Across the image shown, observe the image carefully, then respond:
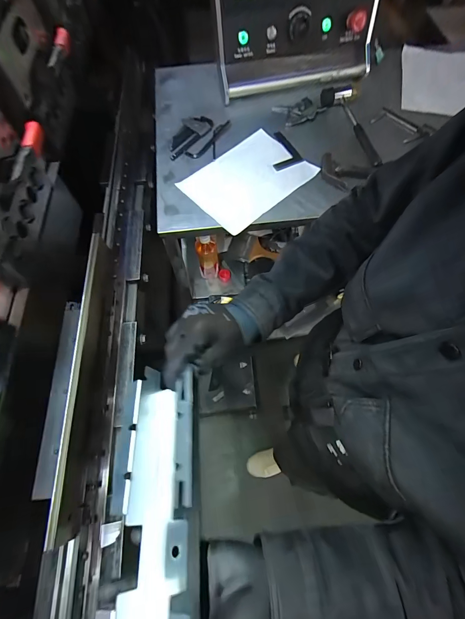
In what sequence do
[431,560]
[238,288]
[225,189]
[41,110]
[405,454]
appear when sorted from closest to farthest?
[405,454] → [431,560] → [41,110] → [225,189] → [238,288]

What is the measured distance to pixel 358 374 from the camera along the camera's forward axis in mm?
349

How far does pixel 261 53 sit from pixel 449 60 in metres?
0.609

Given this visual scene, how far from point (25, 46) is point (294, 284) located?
0.430 m

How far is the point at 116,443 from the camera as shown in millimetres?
514

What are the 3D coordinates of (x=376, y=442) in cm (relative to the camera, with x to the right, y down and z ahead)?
(14.8, 13.6, 30.6)

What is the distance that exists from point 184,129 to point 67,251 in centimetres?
44.6

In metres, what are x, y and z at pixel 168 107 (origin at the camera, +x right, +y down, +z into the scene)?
(-0.186, -0.583, 0.861)

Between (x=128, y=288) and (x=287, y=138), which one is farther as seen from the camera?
(x=287, y=138)

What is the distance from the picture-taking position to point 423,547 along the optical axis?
1.049 ft

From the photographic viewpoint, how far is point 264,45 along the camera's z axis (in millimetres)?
787

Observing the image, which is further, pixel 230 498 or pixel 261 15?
pixel 230 498

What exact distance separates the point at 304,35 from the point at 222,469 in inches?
63.52

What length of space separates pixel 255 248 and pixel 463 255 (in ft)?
2.657

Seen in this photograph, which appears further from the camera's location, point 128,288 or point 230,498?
point 230,498

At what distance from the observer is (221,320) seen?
1.171ft

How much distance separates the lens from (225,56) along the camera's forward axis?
2.542ft

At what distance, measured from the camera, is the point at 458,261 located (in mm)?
229

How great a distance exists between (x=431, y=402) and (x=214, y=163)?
2.359ft

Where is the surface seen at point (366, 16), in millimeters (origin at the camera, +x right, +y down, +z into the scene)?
(351, -768, 780)

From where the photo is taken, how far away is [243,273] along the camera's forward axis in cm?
101.9

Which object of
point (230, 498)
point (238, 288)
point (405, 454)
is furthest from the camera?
point (230, 498)

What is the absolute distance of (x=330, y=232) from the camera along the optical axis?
411 millimetres
